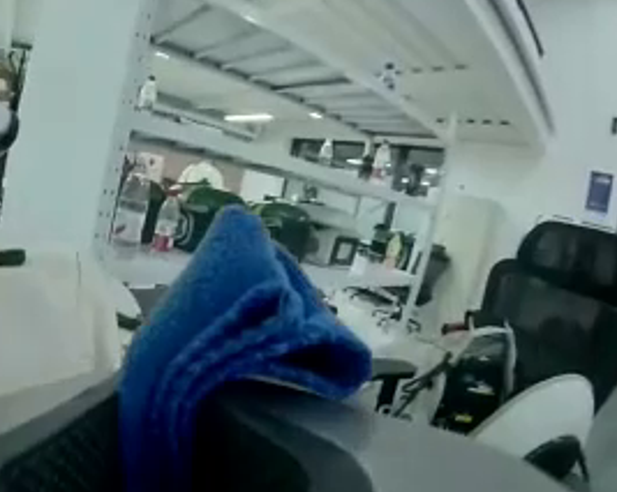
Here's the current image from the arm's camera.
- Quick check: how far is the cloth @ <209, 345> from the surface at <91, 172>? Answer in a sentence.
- The real-world distance between the cloth @ <209, 345> and the surface at <91, 172> is approximately 0.730 m.
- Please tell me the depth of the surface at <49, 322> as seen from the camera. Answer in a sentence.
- The estimated depth of the surface at <49, 322> from the camera is 0.207 m.
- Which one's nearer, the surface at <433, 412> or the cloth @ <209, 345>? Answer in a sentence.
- Between the cloth @ <209, 345> and the surface at <433, 412>, the nearer to the camera turns out to be the cloth @ <209, 345>.
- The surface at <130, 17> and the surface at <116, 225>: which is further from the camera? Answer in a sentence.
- Between the surface at <116, 225> and the surface at <130, 17>, the one that lies farther from the camera is the surface at <116, 225>.
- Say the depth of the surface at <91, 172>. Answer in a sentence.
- The range from the camera to the surface at <91, 172> is 0.640 m.
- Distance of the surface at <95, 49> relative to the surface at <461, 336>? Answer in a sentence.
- The surface at <461, 336> and the surface at <95, 49> sit about 1.122 m from each other.
